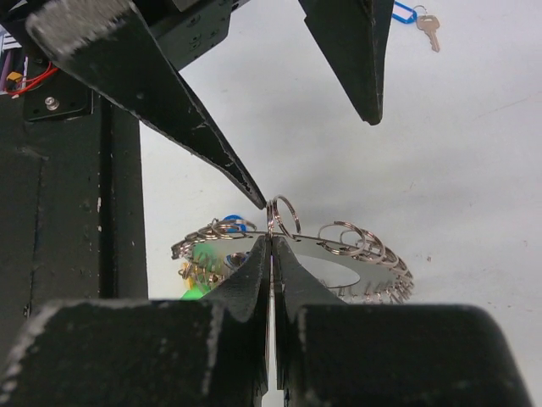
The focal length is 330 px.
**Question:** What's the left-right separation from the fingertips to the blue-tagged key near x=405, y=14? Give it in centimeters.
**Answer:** right: 15.4 centimeters

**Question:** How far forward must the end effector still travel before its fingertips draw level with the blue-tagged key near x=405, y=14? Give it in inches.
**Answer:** around 13.1 inches

